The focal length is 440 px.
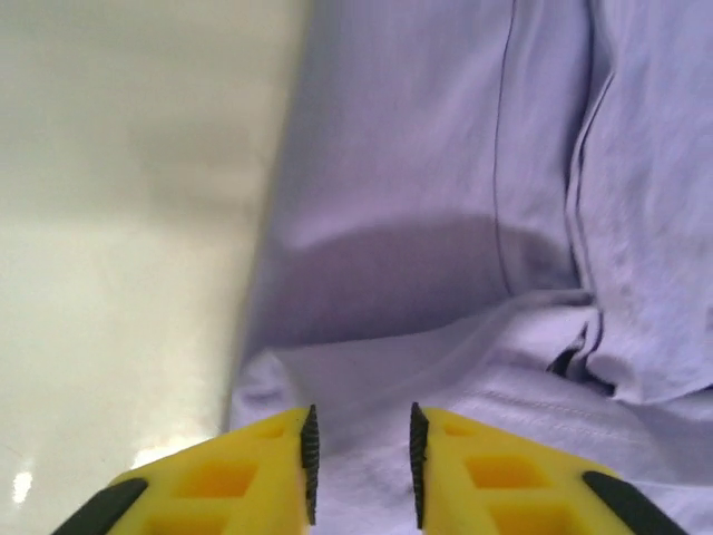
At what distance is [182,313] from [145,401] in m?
0.03

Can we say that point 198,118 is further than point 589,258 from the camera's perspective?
No

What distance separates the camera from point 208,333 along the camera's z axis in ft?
0.45

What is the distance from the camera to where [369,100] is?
0.446ft

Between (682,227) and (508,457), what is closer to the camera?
(508,457)

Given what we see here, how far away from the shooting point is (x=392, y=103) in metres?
0.14

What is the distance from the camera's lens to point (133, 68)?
114 mm

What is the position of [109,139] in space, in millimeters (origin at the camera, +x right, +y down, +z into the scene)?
(-66, -34, 116)

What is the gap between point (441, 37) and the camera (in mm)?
139

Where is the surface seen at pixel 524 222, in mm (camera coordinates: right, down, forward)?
(64, -17, 166)

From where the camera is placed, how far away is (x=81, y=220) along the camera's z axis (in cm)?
11.8

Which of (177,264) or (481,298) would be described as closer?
(177,264)

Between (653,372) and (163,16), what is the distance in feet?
0.73

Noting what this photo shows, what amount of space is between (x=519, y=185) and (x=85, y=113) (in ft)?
0.46

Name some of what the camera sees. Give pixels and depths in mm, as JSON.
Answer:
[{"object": "table", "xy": [134, 167], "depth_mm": 119}]

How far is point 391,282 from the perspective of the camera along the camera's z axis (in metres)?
0.15

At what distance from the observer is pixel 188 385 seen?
13.8 centimetres
